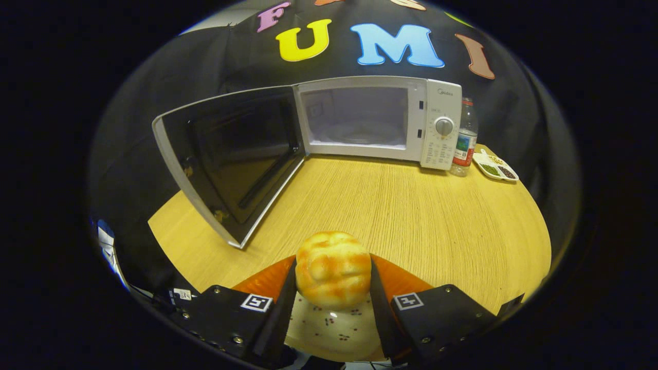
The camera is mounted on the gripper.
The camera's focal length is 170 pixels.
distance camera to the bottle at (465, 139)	27.1 cm.
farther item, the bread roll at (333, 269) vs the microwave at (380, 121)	The microwave.
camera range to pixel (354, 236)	23.8 cm.
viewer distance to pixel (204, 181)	15.8 cm.
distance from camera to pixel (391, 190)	31.3 cm.
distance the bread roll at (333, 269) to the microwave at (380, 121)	38.6 cm.
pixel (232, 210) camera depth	20.9 cm.
